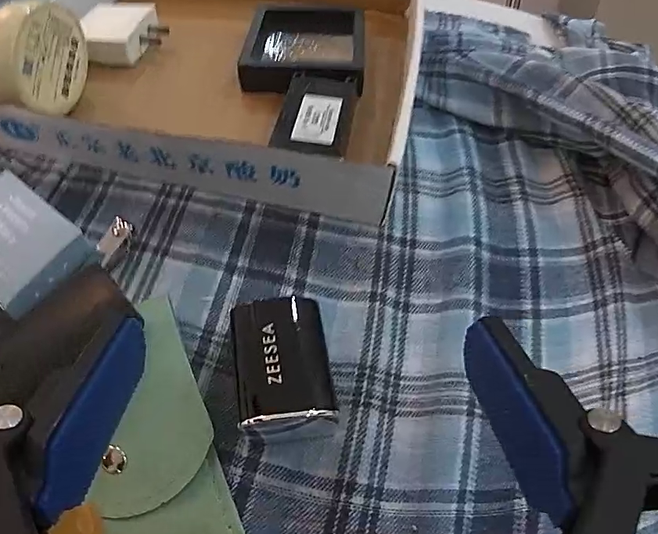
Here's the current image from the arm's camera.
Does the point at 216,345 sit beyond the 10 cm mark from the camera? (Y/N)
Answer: Y
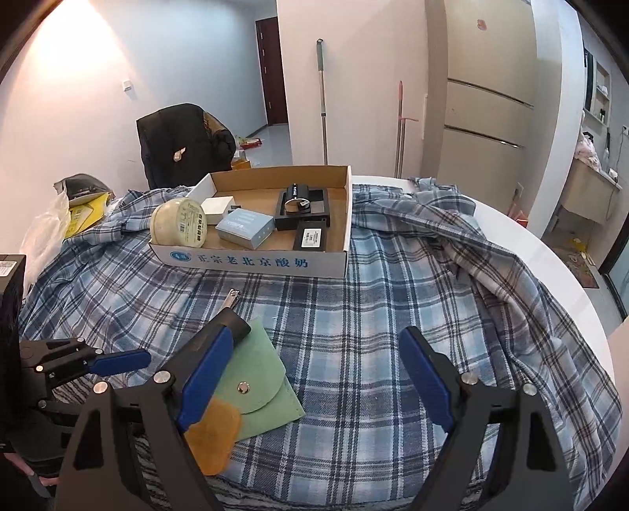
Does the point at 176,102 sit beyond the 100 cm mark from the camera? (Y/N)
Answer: Y
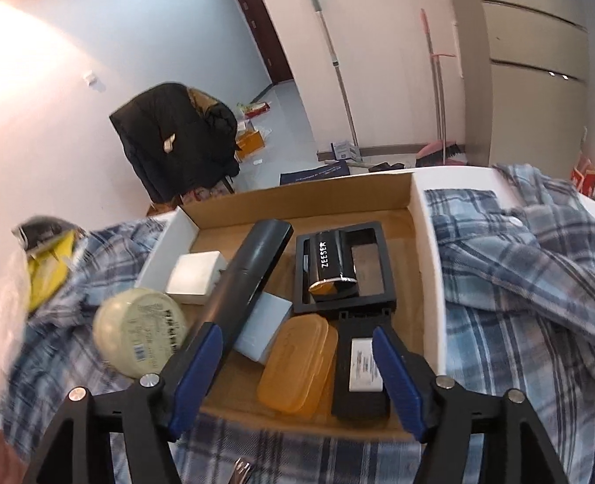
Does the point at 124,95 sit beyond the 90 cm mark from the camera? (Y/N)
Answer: Y
